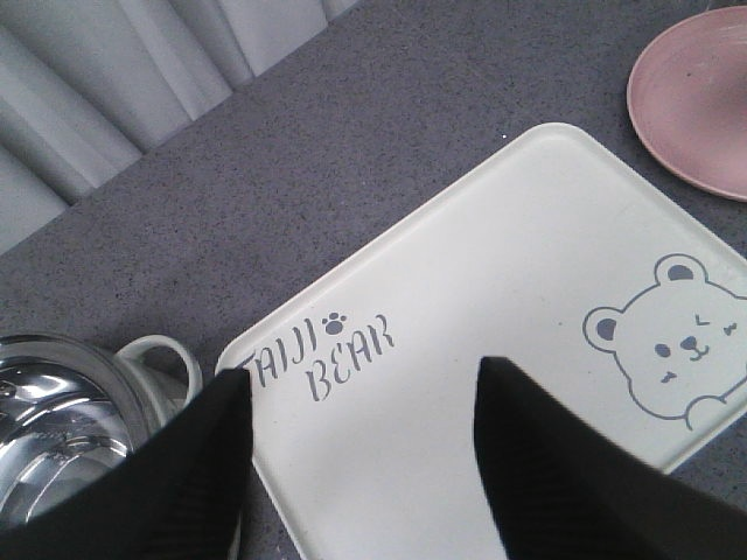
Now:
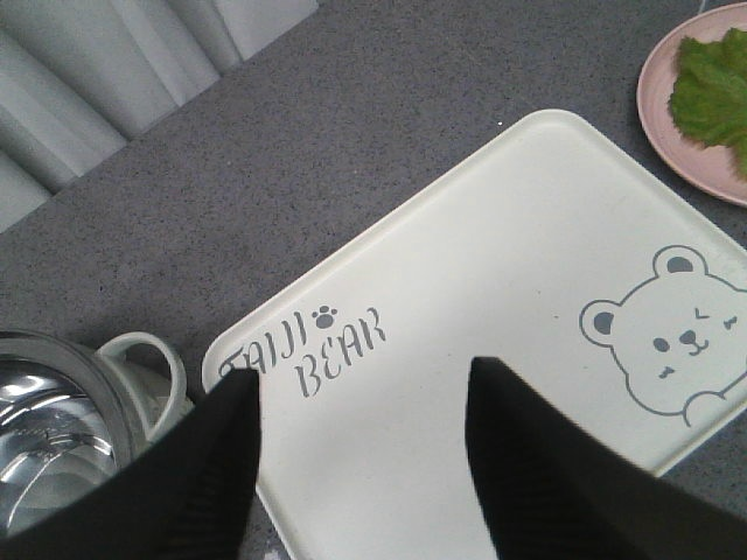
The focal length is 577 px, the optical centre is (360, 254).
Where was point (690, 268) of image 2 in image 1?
[690, 276]
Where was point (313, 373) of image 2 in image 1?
[323, 378]
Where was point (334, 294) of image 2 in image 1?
[343, 301]
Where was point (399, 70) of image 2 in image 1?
[406, 85]
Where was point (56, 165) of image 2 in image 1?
[74, 177]
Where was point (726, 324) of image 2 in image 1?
[726, 331]
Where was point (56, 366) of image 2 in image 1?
[78, 368]
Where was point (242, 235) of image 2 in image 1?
[253, 244]
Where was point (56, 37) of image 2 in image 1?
[77, 54]
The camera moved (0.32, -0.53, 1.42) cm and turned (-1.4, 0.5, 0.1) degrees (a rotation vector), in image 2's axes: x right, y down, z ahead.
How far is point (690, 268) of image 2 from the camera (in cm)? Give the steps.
Match in image 1: (690, 276)
Lens distortion: small
Corrected for the turn = (690, 276) rotated by (1.4, -0.5, -0.1) degrees = (683, 261)
Shift in x = 683 - 690 = -7 px, too small to triangulate
Depth by eye ~ 42.4 cm
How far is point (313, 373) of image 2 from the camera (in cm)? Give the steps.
Match in image 1: (323, 378)
Lens distortion: small
Corrected for the turn = (323, 378) rotated by (1.4, -0.5, -0.1) degrees = (318, 363)
Shift in y = 363 - 373 = -10 px
Pixels from centre = 363 - 254 = 109 px
Depth = (focal length * move down - pixels from centre * move ahead) / shift = (577 * (-0.53) - 109 * 1.42) / (-10) = (-305.81 - 154.78) / (-10) = -460.59 / (-10) = 46.1 cm
